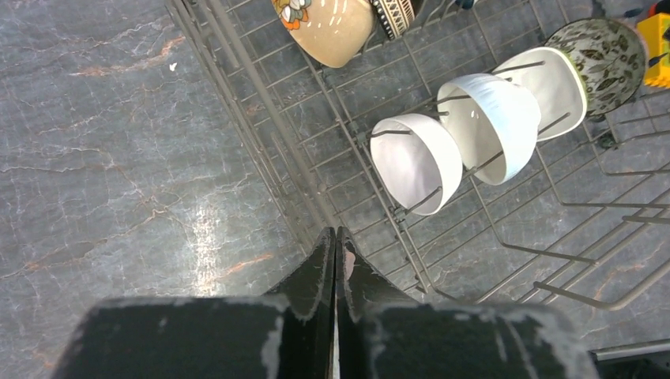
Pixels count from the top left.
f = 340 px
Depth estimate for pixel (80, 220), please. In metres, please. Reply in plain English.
0.353m, roughly.
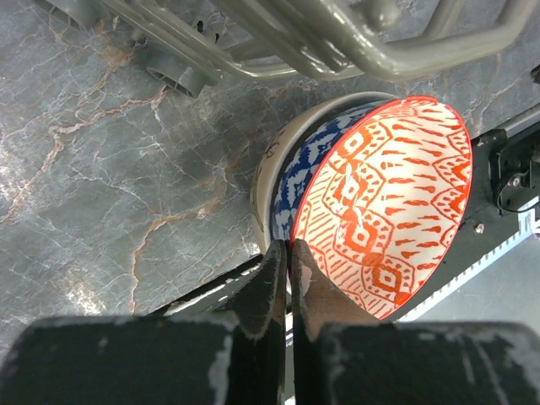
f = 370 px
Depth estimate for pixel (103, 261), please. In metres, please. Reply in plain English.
0.201m, roughly.
